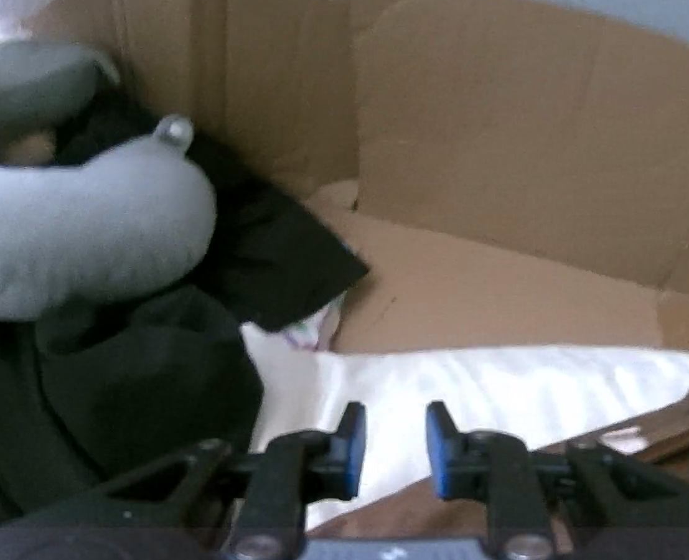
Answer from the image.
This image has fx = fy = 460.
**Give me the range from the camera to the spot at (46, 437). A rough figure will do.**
Around 17 centimetres.

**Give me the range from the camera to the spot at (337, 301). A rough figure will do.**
Around 36 centimetres.

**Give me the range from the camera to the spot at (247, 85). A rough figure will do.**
Around 33 centimetres.

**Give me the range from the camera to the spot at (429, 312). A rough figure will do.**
Around 36 centimetres.

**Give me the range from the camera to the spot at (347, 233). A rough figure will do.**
Around 41 centimetres.

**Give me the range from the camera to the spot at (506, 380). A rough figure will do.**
Around 28 centimetres.

